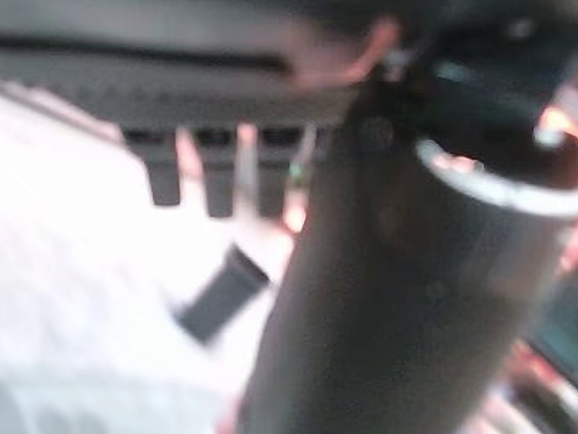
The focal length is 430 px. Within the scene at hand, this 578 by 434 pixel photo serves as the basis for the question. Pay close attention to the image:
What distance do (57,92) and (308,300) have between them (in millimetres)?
48

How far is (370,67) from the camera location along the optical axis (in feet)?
0.21

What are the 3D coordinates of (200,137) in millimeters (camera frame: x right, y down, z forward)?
(-23, -21, 113)

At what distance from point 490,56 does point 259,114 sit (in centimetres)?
3.6

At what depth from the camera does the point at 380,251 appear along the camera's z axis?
0.179 feet

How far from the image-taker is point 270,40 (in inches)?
2.25

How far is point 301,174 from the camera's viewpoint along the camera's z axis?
0.13m

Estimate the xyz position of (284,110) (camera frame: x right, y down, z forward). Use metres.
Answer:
(-0.001, -0.018, 0.076)

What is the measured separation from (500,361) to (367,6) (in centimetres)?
4.9

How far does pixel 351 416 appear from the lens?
61 millimetres

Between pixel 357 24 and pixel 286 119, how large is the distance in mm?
24

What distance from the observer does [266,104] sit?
0.241 ft

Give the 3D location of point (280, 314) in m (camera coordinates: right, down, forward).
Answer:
(-0.001, 0.015, 0.066)

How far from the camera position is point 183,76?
0.06m

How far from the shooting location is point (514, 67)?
0.06m

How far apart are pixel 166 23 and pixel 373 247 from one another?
37 mm

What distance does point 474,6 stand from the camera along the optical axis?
0.181ft

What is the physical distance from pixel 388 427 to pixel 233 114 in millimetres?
55
